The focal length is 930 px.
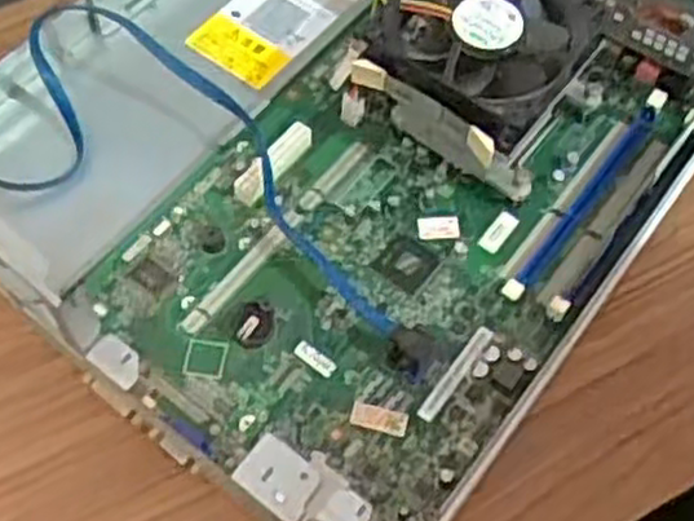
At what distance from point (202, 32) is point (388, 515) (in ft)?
0.974

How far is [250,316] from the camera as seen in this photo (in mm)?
447

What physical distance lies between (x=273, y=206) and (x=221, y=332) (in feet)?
0.225

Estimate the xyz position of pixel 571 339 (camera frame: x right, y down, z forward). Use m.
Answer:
(0.106, 0.036, 0.450)

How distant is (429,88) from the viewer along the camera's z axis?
17.68 inches

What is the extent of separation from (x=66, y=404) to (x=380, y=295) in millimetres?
156

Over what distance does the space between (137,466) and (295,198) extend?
0.154 metres

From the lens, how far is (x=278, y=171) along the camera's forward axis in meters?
0.490

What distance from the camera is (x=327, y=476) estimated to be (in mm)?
385

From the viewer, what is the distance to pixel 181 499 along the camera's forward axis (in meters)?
0.416

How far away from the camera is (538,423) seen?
43.5cm

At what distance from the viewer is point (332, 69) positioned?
524mm

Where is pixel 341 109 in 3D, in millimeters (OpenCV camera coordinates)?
(-3, -85, 515)

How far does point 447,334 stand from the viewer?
452mm

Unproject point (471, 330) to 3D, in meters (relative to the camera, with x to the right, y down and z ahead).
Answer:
(0.059, 0.032, 0.455)

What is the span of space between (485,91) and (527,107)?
25 millimetres

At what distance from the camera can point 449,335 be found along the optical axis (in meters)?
0.452
